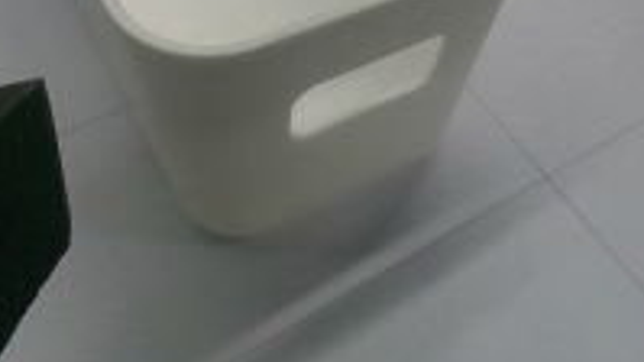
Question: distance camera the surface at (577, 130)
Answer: 0.235 m

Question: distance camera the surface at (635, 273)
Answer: 0.209 m

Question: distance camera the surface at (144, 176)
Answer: 0.221 m

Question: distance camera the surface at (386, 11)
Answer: 0.138 m

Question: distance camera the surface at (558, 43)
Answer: 0.253 m

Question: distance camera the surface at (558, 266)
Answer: 0.210 m

